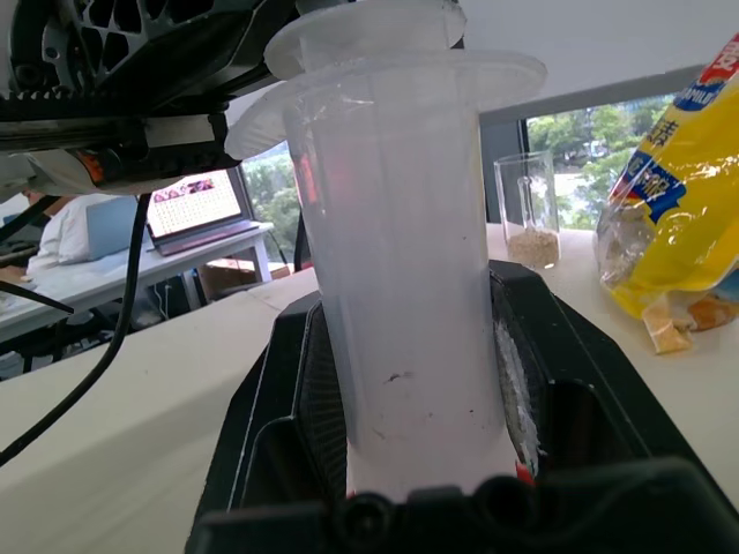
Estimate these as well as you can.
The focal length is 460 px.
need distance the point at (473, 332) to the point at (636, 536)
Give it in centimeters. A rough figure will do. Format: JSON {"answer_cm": 4}
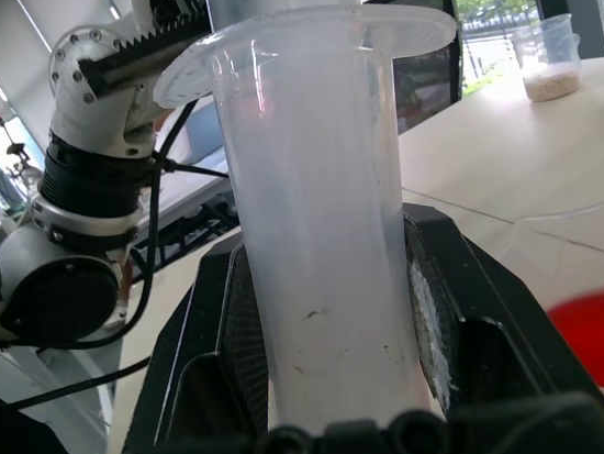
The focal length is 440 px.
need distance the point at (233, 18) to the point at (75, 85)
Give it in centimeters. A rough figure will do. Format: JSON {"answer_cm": 18}
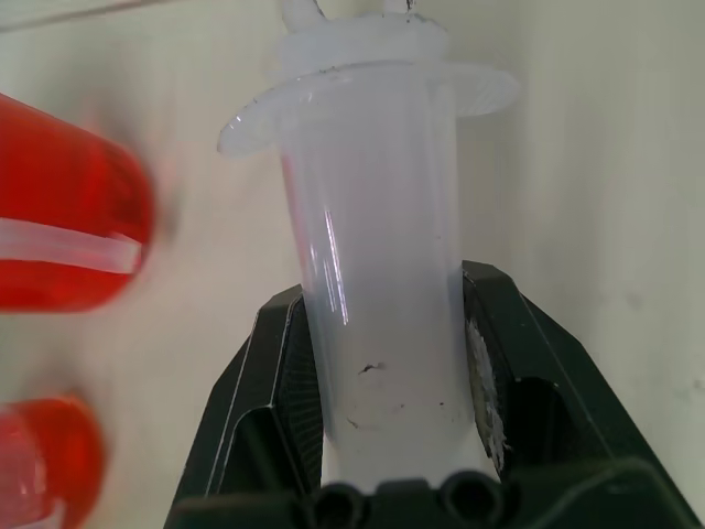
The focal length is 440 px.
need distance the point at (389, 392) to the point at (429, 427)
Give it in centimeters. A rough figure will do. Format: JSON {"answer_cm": 1}
